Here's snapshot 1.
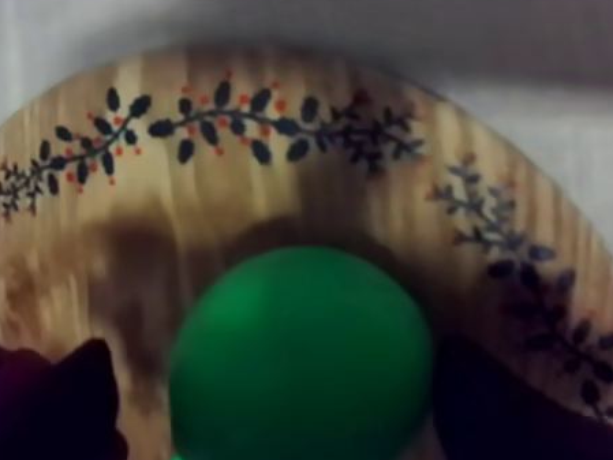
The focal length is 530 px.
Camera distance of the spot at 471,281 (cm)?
13.7 cm

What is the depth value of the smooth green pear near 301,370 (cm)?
11.1 cm

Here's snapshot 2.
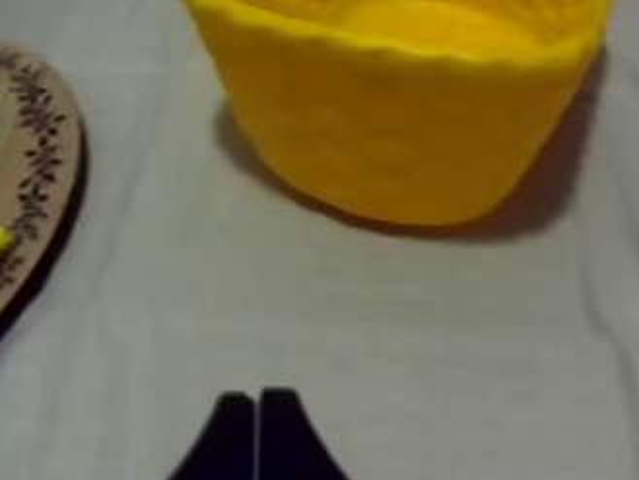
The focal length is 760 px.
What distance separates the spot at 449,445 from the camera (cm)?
27.7 cm

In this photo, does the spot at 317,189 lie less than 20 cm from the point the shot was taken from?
No

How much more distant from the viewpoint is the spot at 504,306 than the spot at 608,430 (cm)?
4.3 cm

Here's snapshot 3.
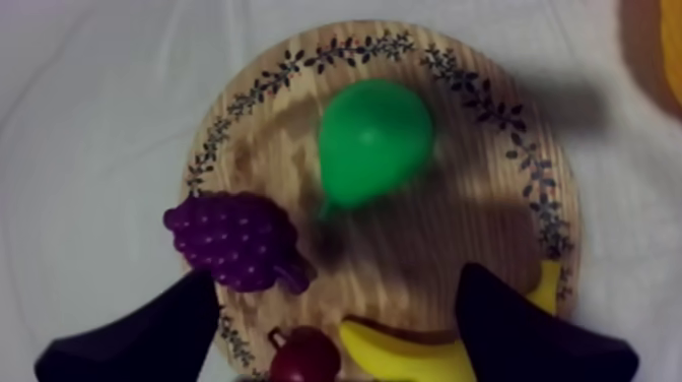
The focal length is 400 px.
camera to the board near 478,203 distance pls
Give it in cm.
23.0 cm

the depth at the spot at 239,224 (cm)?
25.4 cm

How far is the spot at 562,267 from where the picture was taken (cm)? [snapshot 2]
33.1 cm

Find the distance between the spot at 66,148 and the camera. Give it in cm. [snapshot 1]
15.8 cm

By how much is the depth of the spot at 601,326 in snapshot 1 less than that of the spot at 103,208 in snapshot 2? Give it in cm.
23.9 cm

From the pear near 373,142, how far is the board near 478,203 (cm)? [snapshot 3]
7.9 cm

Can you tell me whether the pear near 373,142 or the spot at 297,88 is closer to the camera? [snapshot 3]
The pear near 373,142

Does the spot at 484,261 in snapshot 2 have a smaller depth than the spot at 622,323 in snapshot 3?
No

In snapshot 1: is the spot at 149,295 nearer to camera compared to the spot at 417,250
No

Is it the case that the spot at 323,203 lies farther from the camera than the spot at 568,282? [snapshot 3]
Yes

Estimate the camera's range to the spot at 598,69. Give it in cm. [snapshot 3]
20.3 cm

